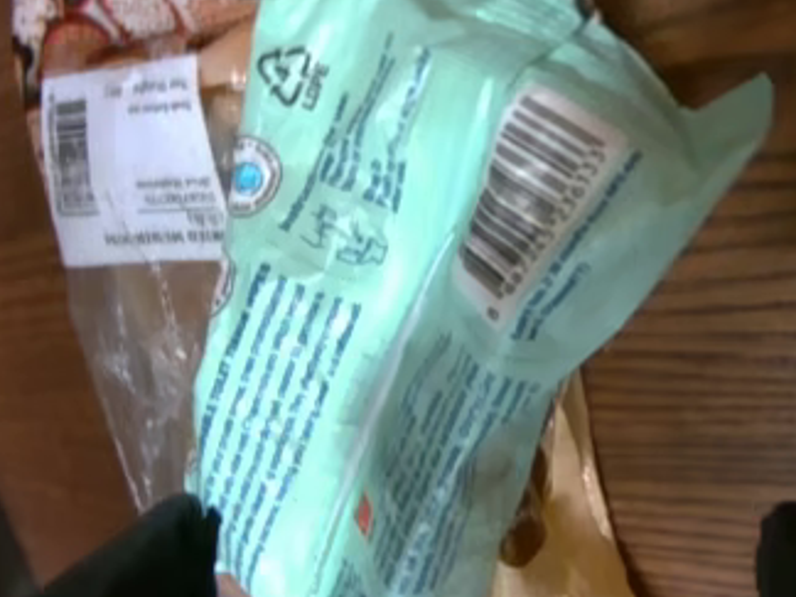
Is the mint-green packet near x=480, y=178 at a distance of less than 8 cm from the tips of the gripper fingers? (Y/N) Y
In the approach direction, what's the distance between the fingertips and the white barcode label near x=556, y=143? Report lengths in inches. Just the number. 1.0
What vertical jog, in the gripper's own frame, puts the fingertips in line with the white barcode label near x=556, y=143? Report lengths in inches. up: 1.6
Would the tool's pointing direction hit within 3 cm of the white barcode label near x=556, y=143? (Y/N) N
